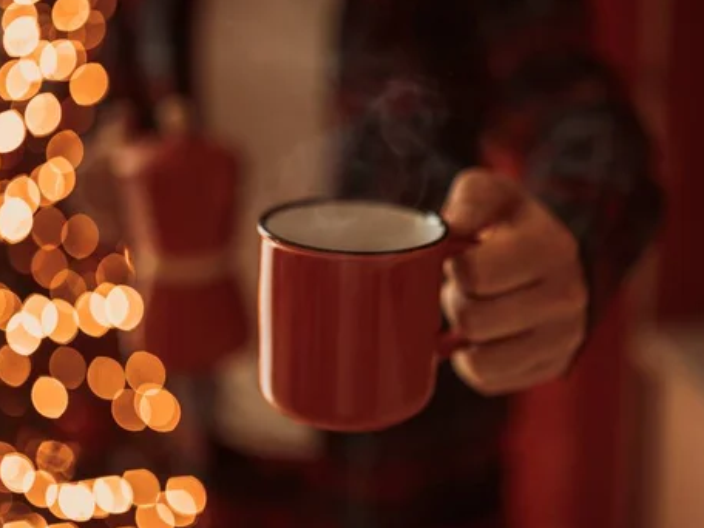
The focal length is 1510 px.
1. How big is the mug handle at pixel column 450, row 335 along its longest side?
2.2 inches.
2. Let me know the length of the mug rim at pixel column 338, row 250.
3.2 inches.
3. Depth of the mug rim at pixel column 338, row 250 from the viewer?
24.8 inches.
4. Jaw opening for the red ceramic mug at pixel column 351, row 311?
3.1 inches.
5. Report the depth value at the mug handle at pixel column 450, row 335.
26.9 inches.
